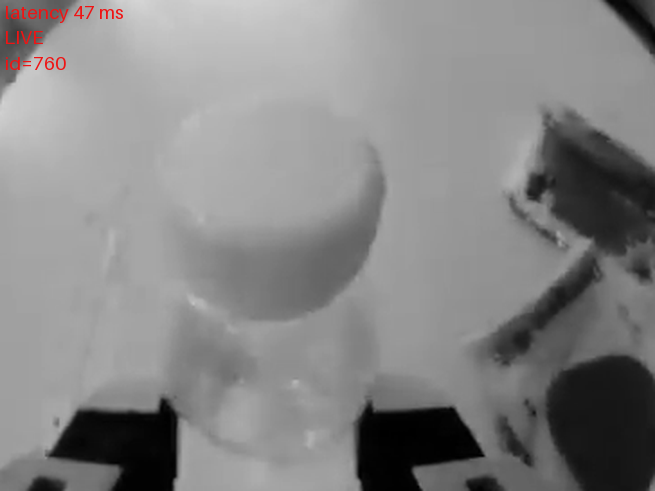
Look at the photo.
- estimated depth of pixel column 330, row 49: 0.37 m
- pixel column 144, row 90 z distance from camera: 0.42 m
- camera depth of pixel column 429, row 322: 0.23 m
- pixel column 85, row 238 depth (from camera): 0.32 m
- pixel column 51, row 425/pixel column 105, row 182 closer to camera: pixel column 51, row 425
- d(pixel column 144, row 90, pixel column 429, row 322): 0.43 m
